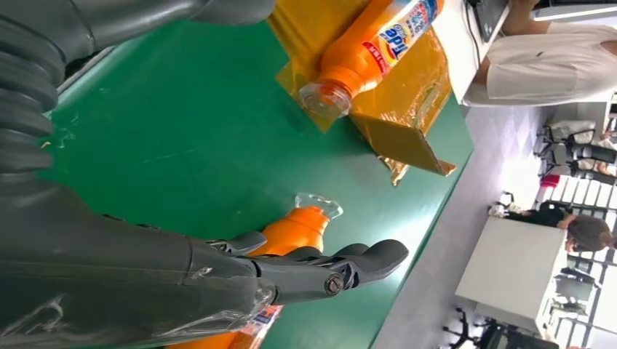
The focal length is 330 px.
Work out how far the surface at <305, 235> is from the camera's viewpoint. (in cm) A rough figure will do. I'd estimate 35 centimeters.
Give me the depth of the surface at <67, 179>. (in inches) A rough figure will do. Approximately 10 inches.
